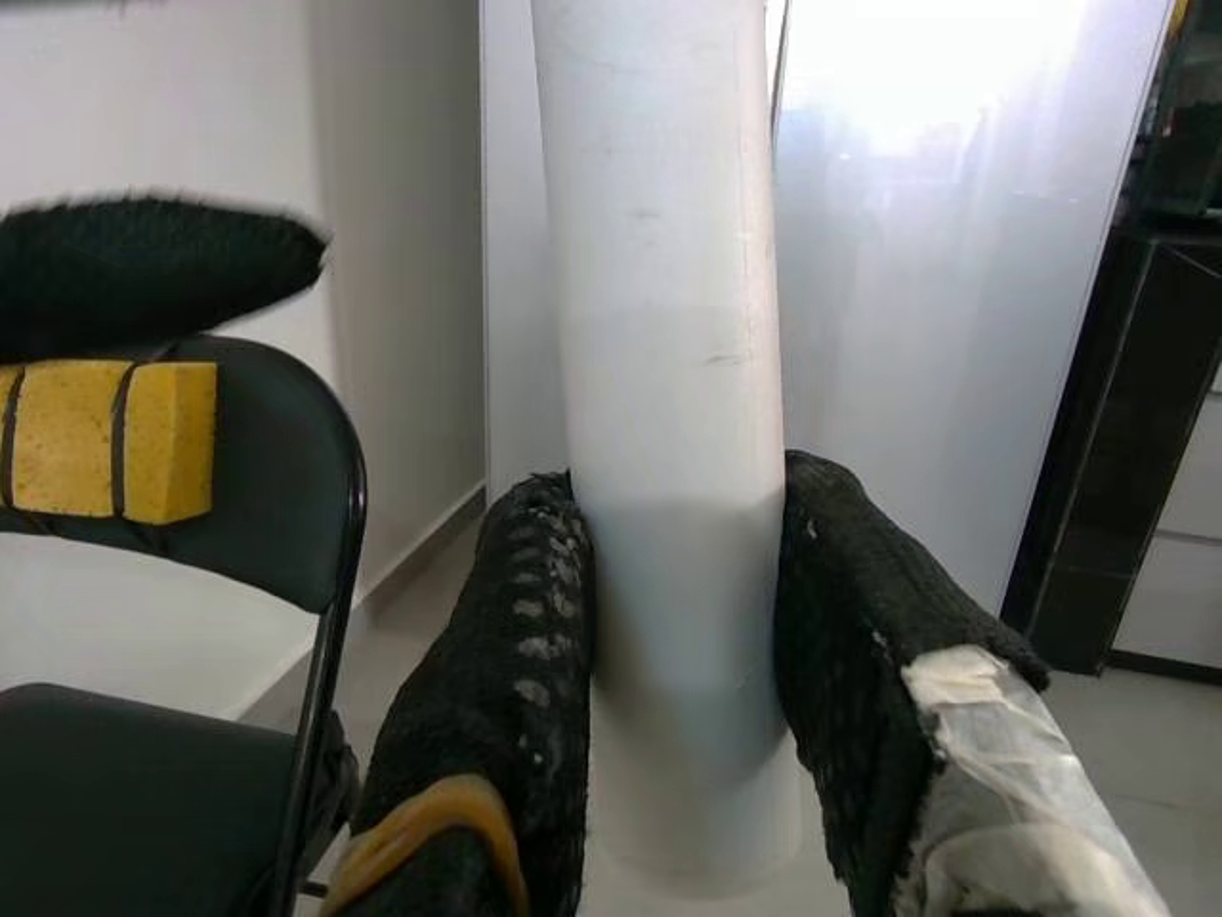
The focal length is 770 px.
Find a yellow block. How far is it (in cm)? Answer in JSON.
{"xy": [172, 396], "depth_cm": 56.8}
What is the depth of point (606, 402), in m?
0.082
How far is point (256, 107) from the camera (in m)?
0.891
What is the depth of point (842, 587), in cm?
6.9
